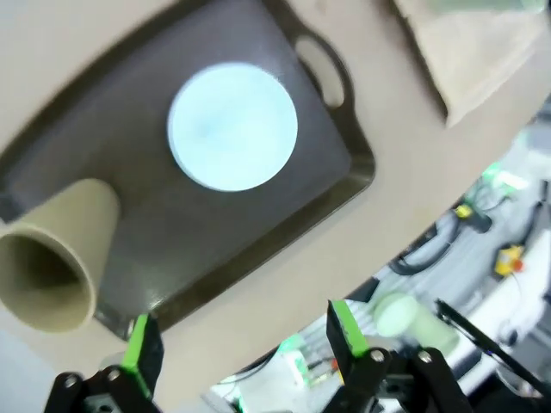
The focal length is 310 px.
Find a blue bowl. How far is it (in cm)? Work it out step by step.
Position in the image: (232, 126)
Edges: (167, 126), (297, 126)
Apparent size = 297 − 167 = 130 px
True size ≈ 11.7 cm
Distance from the camera = focal length × true size / apparent size = 310 × 11.7 / 130 = 27.9 cm
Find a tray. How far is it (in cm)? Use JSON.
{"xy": [285, 216], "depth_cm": 37.4}
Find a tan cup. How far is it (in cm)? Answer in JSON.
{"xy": [55, 258], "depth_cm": 24.1}
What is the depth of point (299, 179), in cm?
36.1
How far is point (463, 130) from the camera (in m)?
0.409
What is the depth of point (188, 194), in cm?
33.2
